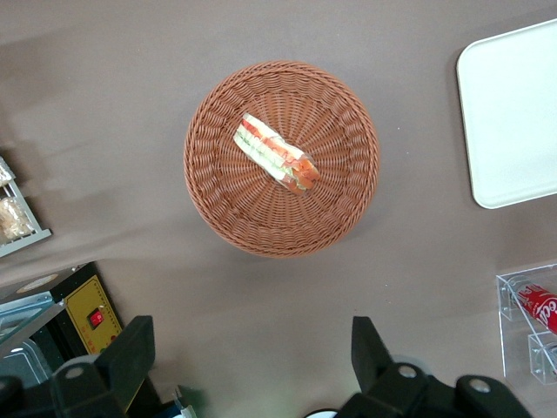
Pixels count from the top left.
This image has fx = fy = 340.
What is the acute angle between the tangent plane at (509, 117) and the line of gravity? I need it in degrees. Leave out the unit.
90

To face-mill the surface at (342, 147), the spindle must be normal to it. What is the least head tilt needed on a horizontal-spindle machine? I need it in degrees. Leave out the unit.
85

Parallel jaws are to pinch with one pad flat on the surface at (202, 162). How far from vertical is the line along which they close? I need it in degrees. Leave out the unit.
57

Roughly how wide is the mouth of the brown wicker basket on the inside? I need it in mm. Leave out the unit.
273

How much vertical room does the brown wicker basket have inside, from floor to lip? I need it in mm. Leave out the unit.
46

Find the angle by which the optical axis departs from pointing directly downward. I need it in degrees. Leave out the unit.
13

